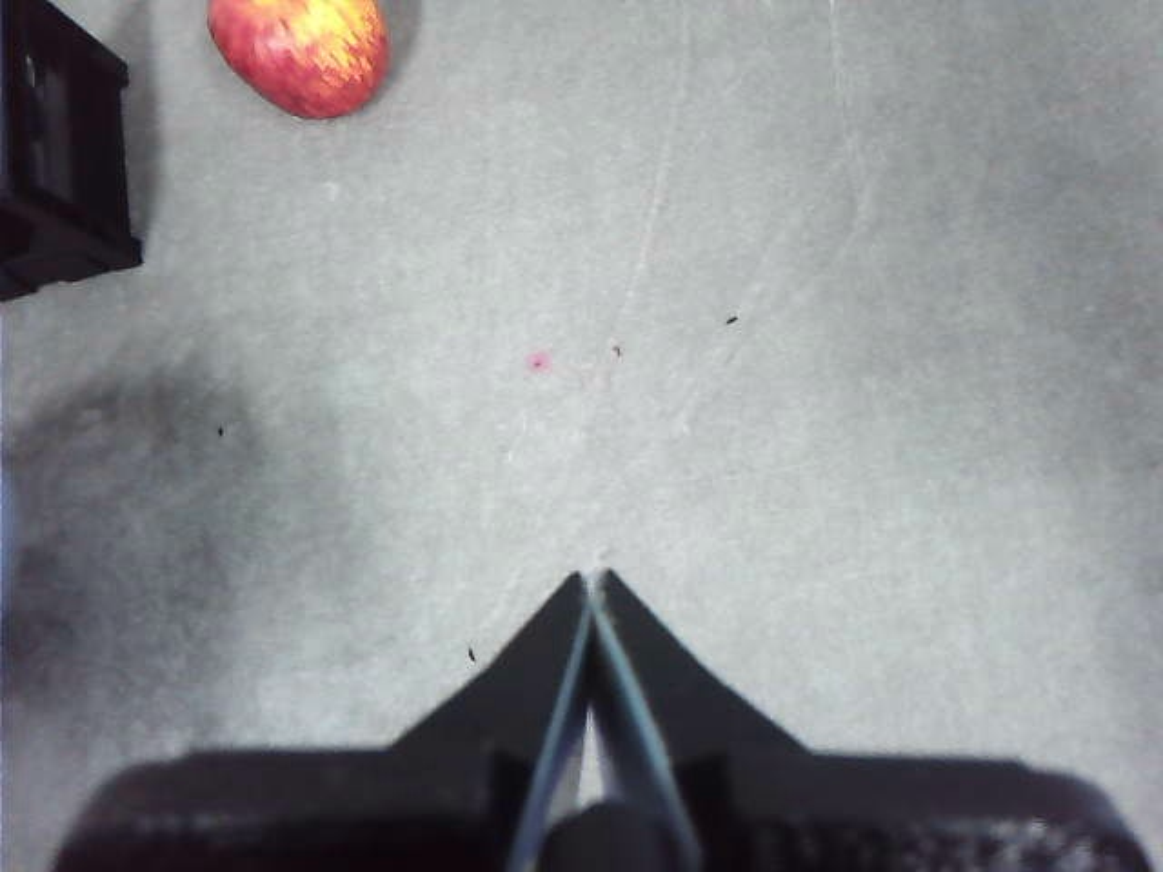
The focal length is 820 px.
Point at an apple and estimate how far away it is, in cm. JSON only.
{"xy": [300, 51], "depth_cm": 35.4}
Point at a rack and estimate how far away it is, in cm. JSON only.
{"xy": [55, 164], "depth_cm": 37.4}
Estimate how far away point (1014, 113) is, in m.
0.354
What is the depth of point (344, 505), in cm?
37.6
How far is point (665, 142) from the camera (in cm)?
38.0
